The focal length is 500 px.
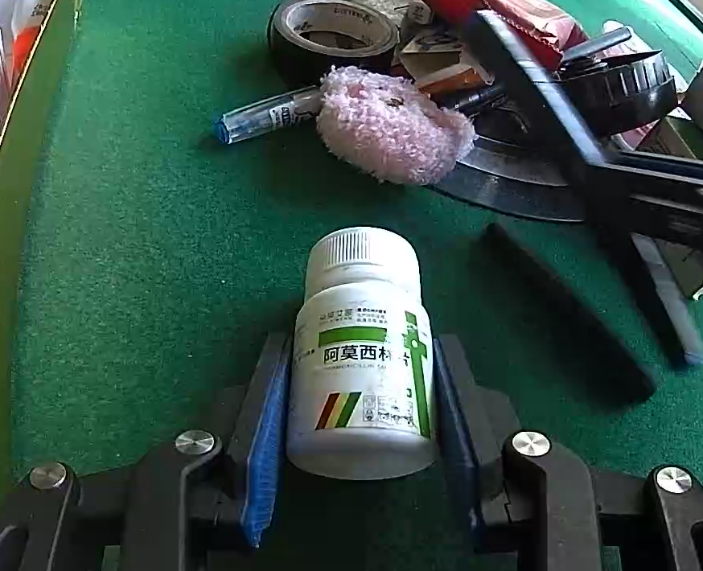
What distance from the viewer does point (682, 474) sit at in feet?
0.219

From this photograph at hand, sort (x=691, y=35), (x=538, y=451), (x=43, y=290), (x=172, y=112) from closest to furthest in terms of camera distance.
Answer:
(x=538, y=451)
(x=43, y=290)
(x=172, y=112)
(x=691, y=35)

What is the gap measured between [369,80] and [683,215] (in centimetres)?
10.9

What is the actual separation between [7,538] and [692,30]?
0.677 m

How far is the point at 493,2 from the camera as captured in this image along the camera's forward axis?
7.12 inches

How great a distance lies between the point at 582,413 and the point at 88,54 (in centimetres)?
24.2

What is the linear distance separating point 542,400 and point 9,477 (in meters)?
0.146

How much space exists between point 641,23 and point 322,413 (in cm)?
48.4

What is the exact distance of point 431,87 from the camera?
0.180m

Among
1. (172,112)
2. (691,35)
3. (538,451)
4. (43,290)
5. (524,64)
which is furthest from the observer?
(691,35)

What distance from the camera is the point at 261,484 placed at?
0.257ft

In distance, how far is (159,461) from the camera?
75 mm

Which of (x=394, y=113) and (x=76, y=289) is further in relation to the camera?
(x=394, y=113)

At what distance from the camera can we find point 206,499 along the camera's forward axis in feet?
0.239

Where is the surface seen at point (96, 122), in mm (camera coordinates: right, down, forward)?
(-97, -59, 160)

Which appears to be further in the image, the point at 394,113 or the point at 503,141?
the point at 503,141

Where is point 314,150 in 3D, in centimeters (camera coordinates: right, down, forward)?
(-1.3, -4.9, 17.4)

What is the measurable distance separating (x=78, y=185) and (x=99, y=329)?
2.17 inches

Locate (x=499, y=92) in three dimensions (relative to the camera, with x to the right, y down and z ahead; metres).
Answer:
(0.063, -0.080, 0.189)

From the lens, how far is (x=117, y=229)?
0.139 metres

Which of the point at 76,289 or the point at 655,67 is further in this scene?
the point at 655,67

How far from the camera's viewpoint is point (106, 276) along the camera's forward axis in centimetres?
13.0

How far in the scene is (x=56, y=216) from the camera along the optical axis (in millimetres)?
136
